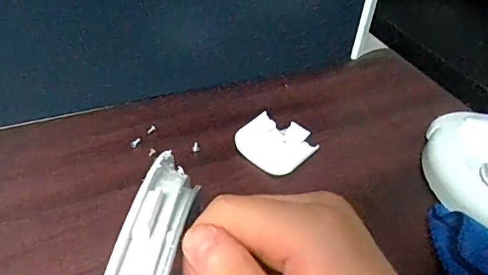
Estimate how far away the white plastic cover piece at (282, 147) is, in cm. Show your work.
Edge pixels: (253, 118), (296, 168)
True size: about 7.2 cm
Size in pixels = sqrt((296 - 253)^2 + (168 - 118)^2) = 66 px
Focal length: about 470 px
Distance = focal length * true size / size in pixels = 470 * 7.2 / 66 = 51.3 cm
